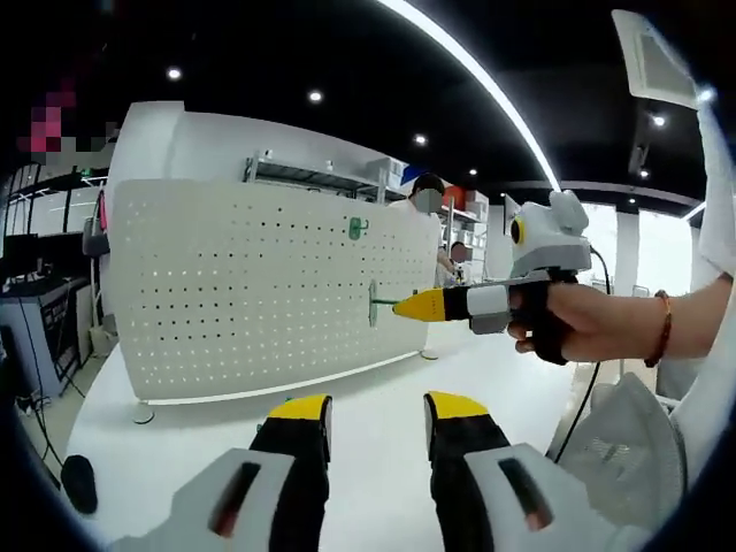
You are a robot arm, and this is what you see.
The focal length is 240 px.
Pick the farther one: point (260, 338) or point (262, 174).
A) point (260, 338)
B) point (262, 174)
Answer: B) point (262, 174)
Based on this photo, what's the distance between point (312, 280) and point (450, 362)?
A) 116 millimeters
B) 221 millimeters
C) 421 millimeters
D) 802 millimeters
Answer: C) 421 millimeters
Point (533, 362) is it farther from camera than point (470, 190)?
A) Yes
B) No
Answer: B) No
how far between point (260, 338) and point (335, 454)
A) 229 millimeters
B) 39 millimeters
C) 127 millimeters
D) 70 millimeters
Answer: A) 229 millimeters
